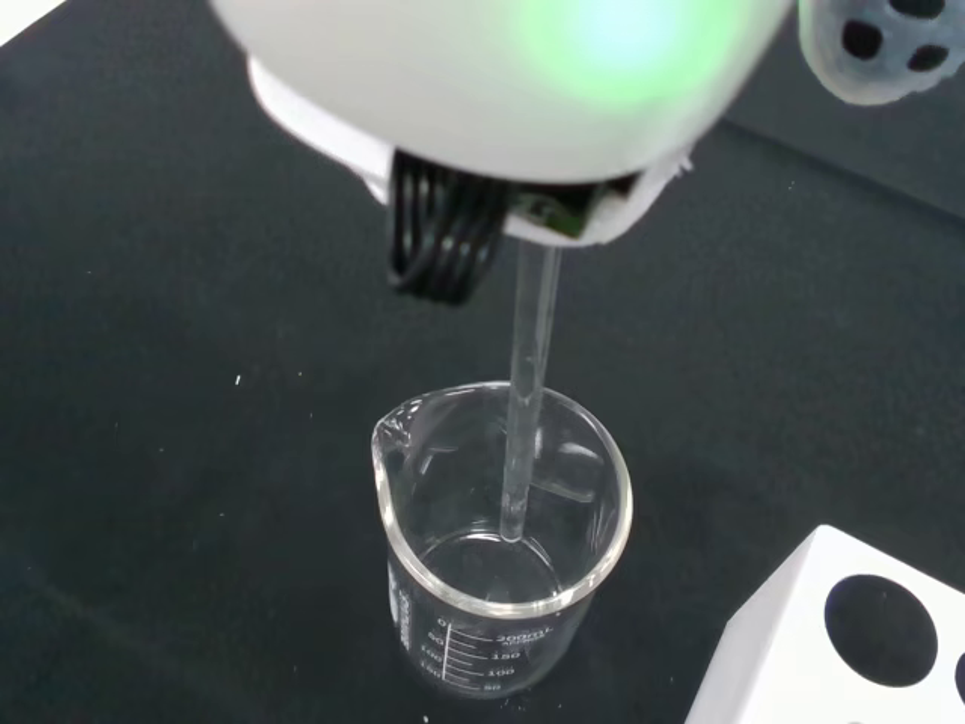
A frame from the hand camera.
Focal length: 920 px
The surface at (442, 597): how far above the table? It's 92mm up.
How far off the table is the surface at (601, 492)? It's 87mm up.
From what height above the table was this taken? The camera is at 319mm.
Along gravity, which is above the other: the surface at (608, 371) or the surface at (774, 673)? It's the surface at (774, 673).
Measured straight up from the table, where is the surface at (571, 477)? It's 75mm up.
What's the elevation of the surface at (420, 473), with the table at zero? It's 66mm up.
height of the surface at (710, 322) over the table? It's 0mm up.
